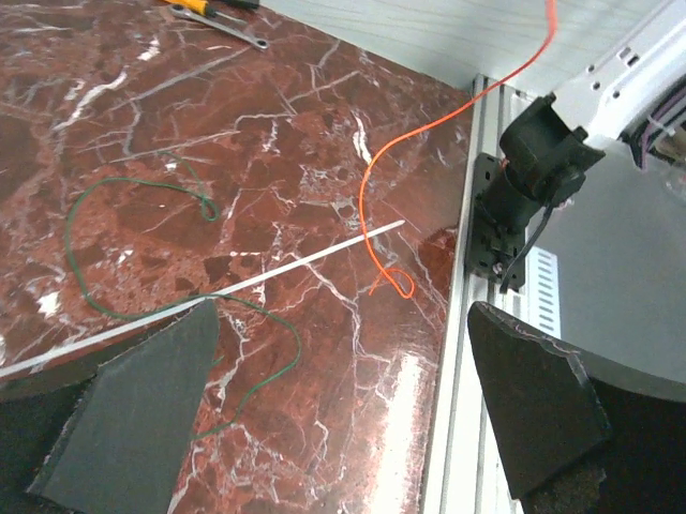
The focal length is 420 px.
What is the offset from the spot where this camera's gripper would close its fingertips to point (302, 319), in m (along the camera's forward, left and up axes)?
(0.223, 0.031, -0.036)

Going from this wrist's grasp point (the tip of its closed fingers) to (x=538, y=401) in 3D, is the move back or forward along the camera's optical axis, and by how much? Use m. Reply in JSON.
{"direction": "back", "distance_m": 0.052}

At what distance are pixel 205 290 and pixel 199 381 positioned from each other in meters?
0.241

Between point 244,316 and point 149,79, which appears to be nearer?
point 244,316

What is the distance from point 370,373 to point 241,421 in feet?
0.373

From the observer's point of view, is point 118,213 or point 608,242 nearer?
point 118,213

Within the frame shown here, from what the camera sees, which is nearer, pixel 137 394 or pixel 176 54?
pixel 137 394

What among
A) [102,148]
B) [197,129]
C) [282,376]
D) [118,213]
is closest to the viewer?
[282,376]

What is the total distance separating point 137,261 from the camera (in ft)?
1.180

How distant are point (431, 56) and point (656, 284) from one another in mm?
471

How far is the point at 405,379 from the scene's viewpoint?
36.9cm

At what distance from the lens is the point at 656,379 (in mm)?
81

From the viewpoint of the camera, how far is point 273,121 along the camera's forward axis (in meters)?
0.497

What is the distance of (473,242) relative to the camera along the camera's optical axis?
464 mm

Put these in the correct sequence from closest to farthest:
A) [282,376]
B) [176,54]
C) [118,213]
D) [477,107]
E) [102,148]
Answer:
1. [282,376]
2. [118,213]
3. [102,148]
4. [176,54]
5. [477,107]

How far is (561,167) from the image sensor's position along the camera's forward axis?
1.260 feet

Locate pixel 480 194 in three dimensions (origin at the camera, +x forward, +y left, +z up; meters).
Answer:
(0.497, -0.162, 0.076)

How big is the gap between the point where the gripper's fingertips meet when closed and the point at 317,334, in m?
0.226

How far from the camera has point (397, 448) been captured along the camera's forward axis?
336 millimetres

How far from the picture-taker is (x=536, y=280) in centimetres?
47.1

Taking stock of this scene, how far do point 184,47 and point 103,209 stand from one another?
0.268 meters

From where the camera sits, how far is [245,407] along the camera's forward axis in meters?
0.322

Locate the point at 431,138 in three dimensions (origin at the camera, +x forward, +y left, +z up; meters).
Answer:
(0.564, -0.117, 0.161)

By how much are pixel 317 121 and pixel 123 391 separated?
1.554 ft

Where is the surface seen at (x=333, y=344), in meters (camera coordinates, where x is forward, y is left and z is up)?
(0.369, 0.009, -0.075)

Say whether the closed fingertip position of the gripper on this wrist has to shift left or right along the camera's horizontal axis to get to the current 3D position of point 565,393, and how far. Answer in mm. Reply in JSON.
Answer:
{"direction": "right", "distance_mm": 52}

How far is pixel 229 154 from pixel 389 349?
265mm
